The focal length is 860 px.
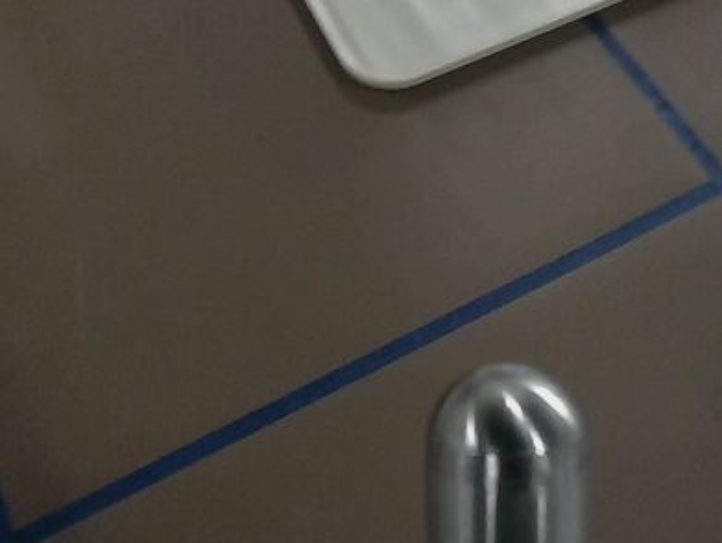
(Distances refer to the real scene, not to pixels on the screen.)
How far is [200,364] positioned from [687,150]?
0.279 metres

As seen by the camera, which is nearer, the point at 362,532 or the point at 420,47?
the point at 362,532

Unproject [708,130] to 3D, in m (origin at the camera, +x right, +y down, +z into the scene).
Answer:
(0.190, -0.078, 0.456)

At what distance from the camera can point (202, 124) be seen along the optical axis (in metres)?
0.485

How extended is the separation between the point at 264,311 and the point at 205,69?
15.3 centimetres

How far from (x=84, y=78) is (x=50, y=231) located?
96mm

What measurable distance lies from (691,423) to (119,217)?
309 mm

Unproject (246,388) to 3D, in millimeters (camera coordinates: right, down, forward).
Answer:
(-55, 57, 424)

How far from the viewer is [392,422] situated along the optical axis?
16.17 inches

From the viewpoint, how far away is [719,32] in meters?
0.480

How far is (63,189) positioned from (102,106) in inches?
2.11

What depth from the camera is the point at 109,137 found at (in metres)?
0.486

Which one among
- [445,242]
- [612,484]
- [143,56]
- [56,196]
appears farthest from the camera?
[143,56]

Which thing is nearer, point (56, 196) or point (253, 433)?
point (253, 433)

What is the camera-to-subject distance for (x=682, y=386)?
0.404 metres

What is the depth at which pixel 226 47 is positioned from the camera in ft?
1.653

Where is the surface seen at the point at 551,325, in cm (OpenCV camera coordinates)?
(9.5, 2.7, 42.1)

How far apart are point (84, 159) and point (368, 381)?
0.201 meters

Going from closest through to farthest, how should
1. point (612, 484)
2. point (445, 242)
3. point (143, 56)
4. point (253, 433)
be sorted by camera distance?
point (612, 484) < point (253, 433) < point (445, 242) < point (143, 56)

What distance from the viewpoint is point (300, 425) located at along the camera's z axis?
16.31 inches

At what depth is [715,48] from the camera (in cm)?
47.5

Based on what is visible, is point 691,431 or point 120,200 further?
point 120,200

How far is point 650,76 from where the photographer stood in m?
0.472
